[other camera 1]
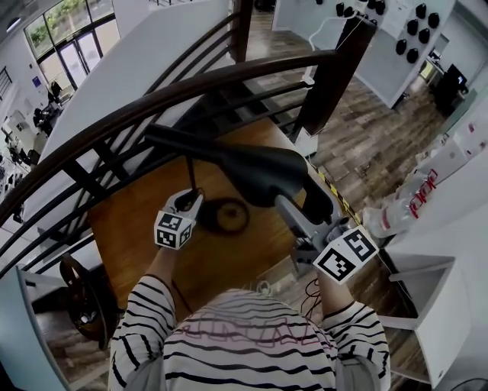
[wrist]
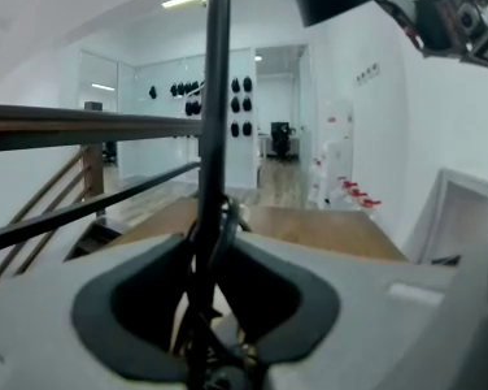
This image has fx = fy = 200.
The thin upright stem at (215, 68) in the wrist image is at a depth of 0.3 ft.
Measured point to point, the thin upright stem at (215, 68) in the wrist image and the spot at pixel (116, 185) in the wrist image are 12.4 ft apart.
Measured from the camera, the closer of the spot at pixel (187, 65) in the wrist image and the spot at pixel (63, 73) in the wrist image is the spot at pixel (63, 73) in the wrist image.
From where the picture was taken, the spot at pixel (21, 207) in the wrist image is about 3.5 ft away.
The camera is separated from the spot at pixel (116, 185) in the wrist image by 10.2 ft.
